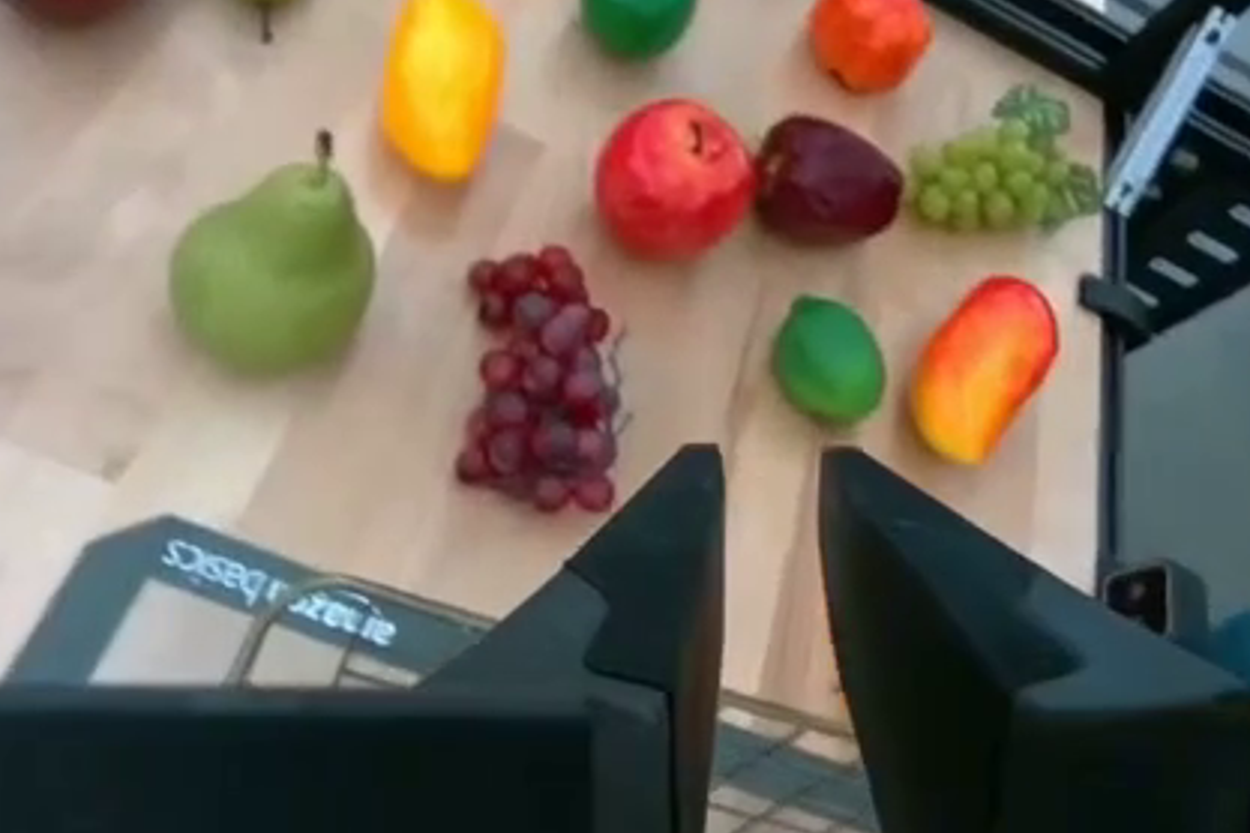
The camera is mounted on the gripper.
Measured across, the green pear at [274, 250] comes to 3.1 inches.
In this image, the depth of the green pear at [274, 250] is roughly 14.4 inches.
